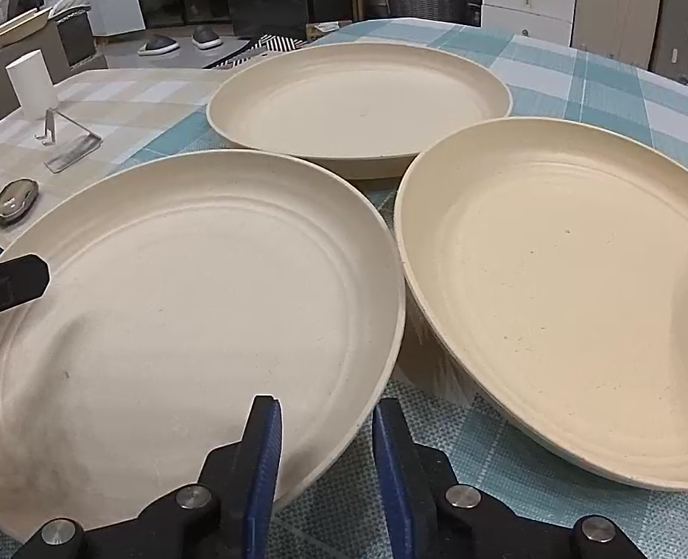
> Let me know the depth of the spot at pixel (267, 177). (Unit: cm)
approximately 21.1 centimeters
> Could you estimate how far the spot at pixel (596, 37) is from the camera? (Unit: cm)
approximately 144.6 centimeters
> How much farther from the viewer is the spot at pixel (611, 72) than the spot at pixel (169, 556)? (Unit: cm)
approximately 32.7 centimeters
